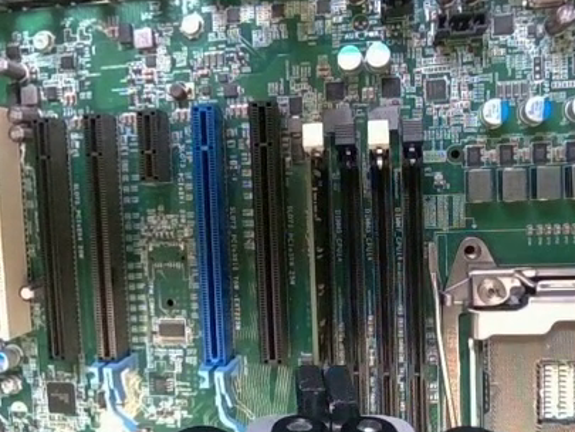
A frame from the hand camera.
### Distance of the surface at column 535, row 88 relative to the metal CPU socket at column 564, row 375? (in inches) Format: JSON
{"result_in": 3.7}

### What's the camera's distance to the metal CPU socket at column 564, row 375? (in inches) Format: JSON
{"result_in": 7.1}

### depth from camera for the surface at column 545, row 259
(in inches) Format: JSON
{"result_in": 7.2}

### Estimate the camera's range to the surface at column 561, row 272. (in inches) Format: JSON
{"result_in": 7.0}

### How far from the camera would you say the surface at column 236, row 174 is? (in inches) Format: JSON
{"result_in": 7.8}

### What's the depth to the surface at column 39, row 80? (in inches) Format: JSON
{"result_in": 8.2}

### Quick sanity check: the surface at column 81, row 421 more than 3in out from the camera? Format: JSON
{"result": true}

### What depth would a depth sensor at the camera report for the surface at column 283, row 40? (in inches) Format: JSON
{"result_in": 7.6}

